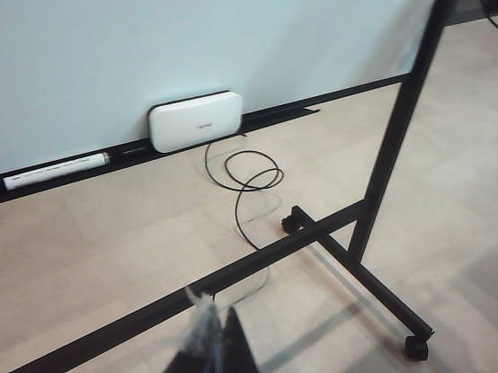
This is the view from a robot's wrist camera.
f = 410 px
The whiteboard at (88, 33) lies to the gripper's left.
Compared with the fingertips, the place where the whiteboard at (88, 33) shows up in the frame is higher.
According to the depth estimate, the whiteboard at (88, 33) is 420 mm from the camera.
